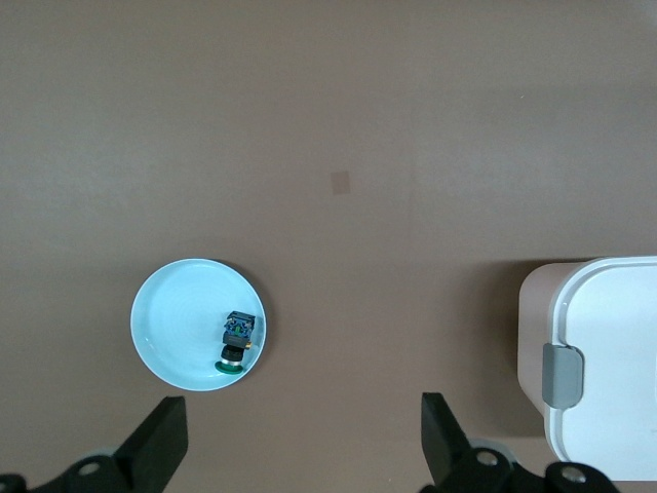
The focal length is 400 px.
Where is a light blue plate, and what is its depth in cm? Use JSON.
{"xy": [183, 303], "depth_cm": 55.1}
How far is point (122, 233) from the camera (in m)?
0.55
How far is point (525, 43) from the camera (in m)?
0.51
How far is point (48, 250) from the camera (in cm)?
54.9
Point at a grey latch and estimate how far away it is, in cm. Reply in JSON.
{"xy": [562, 359], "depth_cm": 39.5}
